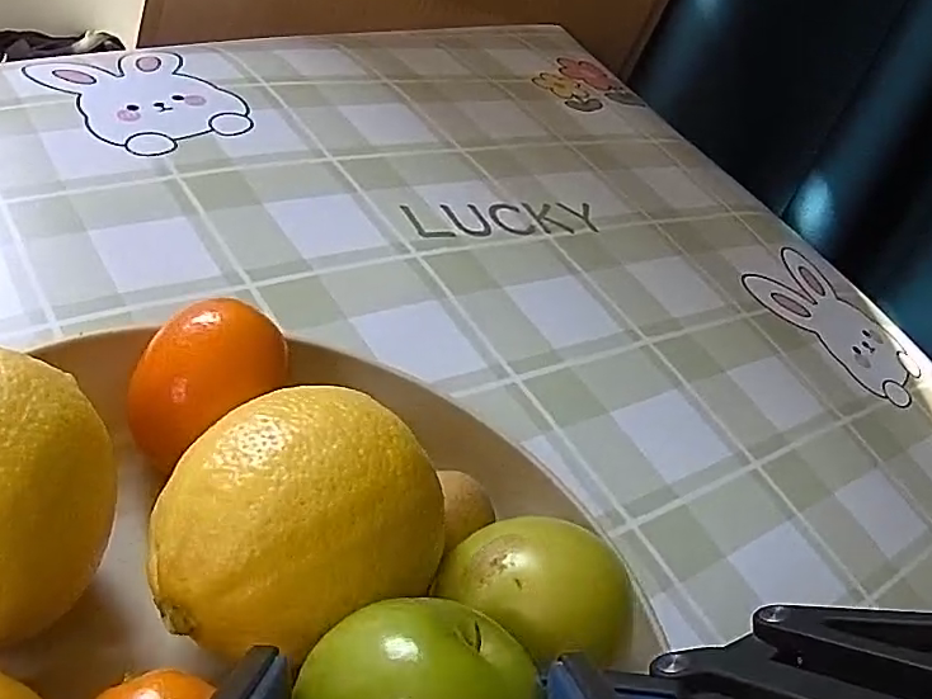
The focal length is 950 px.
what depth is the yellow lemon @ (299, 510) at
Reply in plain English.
17.2 centimetres from the camera.

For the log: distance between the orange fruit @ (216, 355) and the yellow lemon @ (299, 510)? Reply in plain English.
About 5.4 centimetres apart.

